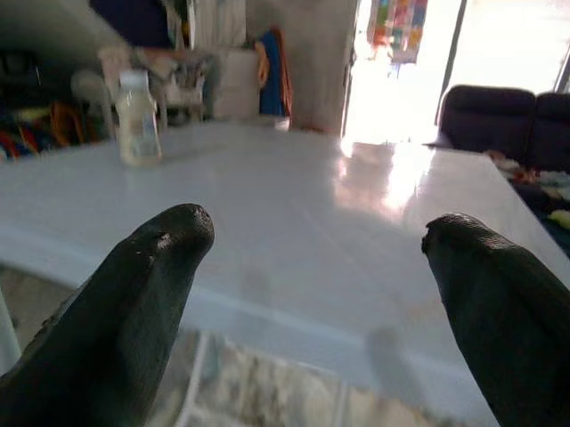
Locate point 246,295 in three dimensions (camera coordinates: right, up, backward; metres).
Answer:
(-0.028, -0.063, -0.263)

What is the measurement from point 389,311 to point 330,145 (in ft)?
2.12

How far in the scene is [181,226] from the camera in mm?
86

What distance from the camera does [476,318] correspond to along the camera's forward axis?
0.08 metres

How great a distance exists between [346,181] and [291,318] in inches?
14.60

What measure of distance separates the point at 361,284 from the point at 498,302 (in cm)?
22.1

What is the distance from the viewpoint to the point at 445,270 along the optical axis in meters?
0.09

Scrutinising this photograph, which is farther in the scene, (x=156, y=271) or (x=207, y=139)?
(x=207, y=139)

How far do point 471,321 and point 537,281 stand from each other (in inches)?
0.73

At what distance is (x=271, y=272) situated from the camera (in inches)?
11.58

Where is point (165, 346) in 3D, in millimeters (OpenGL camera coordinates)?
(-26, -30, -78)

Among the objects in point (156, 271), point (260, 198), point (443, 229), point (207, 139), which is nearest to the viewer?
point (156, 271)

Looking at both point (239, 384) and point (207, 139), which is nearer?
point (207, 139)

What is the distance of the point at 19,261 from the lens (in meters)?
0.32

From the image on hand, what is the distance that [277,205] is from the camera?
17.40 inches

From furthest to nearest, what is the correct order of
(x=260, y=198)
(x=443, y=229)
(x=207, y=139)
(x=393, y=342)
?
(x=207, y=139)
(x=260, y=198)
(x=393, y=342)
(x=443, y=229)

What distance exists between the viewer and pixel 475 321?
7.9 cm

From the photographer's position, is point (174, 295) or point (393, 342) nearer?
point (174, 295)

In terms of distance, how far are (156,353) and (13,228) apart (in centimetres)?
34.8

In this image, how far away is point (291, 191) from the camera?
19.78 inches

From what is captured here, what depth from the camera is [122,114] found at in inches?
19.56

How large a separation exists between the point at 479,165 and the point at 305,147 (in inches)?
15.58

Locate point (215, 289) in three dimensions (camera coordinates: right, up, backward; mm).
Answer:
(-51, -59, -266)
